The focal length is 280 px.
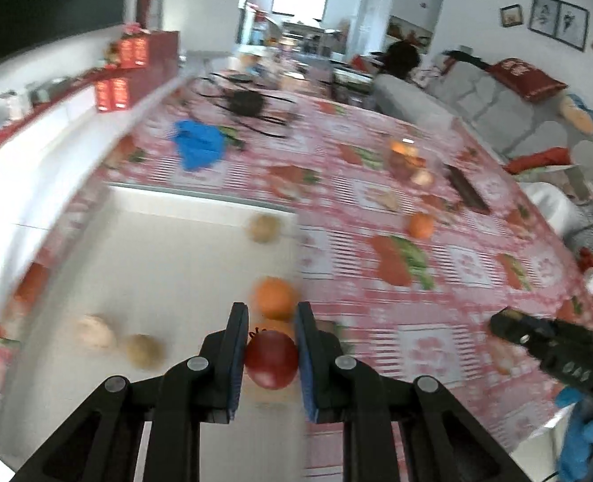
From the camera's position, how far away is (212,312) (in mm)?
209

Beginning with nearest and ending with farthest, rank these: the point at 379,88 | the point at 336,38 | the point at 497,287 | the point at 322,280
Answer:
the point at 322,280, the point at 497,287, the point at 379,88, the point at 336,38

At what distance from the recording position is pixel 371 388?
6.3 cm

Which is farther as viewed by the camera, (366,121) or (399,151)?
(366,121)

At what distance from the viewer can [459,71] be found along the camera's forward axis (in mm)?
1921

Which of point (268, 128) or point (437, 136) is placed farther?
point (437, 136)

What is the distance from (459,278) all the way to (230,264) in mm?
280

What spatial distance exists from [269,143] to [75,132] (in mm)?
1827

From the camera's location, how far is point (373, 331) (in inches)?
9.18

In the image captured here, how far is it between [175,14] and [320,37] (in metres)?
2.93

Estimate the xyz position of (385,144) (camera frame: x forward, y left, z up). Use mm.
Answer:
(551, -196, 208)

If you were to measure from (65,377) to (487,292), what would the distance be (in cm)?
47.1

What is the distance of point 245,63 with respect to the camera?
97.4cm

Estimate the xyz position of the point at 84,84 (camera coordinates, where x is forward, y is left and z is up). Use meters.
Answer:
(1.323, 1.540, 1.187)

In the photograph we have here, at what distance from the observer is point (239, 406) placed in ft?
0.53

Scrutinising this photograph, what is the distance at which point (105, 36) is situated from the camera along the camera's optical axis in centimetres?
155.7

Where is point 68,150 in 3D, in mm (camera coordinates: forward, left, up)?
(1185, 1388, 575)

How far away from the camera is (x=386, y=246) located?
0.32 m

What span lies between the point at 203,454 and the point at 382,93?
2.64 m

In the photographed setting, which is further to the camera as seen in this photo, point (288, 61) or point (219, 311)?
point (288, 61)

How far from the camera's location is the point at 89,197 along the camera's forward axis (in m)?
0.24

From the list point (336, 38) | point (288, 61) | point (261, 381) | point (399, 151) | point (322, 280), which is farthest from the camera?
point (336, 38)

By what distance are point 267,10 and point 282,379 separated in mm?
6452
